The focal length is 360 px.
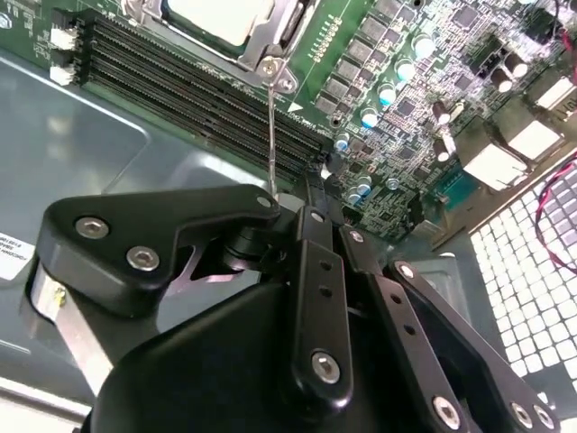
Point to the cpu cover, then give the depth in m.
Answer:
(289,23), 0.161 m

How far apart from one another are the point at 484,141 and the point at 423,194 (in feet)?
0.187

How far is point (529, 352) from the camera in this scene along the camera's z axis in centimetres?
12.9

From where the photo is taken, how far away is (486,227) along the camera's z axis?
0.578 ft

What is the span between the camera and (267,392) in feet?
0.201

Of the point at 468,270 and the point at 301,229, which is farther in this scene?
the point at 468,270

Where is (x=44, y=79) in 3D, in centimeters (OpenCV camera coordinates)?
(-13.5, -7.5, 19.7)

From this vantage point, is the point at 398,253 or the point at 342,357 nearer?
the point at 342,357

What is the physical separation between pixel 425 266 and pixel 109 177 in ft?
0.545

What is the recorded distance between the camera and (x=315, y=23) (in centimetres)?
16.3

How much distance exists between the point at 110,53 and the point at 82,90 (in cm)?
3.3

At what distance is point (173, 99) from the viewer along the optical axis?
0.650ft

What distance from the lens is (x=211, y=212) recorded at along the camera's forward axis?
0.094 meters

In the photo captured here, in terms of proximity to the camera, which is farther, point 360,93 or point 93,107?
point 93,107

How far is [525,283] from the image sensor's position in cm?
14.4

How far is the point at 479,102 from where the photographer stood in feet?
0.574

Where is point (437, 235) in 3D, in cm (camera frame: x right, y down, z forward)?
(8.5, 1.2, 20.2)
